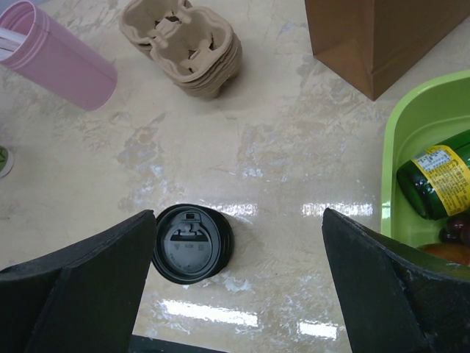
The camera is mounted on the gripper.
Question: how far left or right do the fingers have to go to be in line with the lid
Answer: Probably 2 inches to the left.

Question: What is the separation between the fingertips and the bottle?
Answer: 8 inches.

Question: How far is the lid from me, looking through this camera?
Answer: Around 14 inches.

